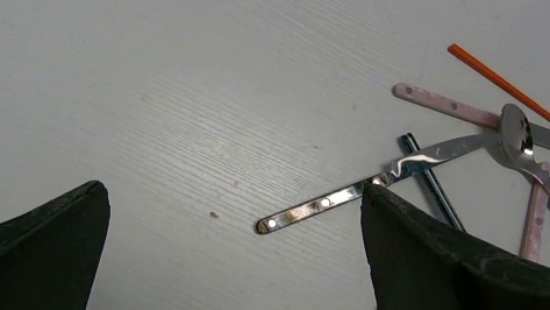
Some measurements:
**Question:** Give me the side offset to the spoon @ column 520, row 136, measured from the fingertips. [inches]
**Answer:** Right by 9.6 in

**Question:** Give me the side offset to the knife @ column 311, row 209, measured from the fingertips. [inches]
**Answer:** Right by 2.1 in

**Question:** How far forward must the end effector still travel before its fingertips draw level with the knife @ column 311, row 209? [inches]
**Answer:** 4.3 in

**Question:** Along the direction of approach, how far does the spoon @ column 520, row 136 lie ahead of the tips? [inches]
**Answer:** 6.9 in

